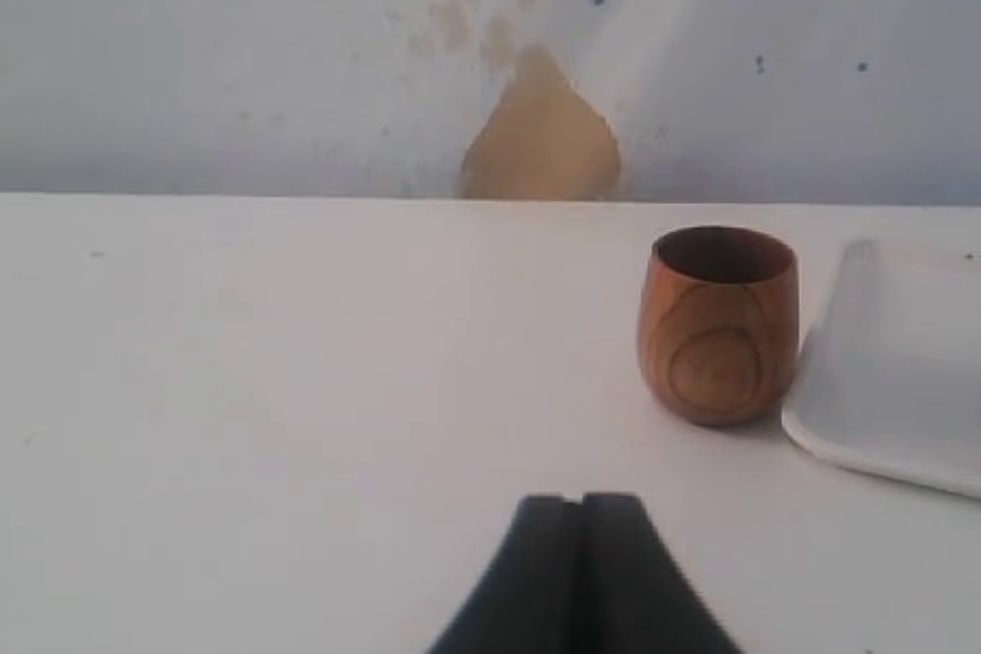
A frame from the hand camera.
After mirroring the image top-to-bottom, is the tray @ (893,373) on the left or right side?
right
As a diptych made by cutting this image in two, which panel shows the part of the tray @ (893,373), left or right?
right
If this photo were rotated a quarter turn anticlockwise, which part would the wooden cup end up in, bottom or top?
top
